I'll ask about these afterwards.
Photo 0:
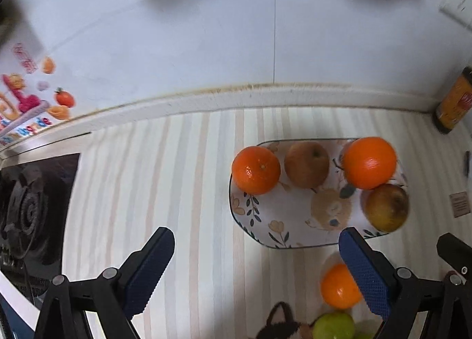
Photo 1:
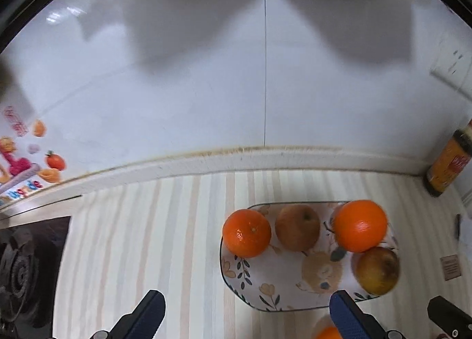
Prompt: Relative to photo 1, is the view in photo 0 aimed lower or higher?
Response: lower

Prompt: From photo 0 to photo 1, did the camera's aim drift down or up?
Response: up

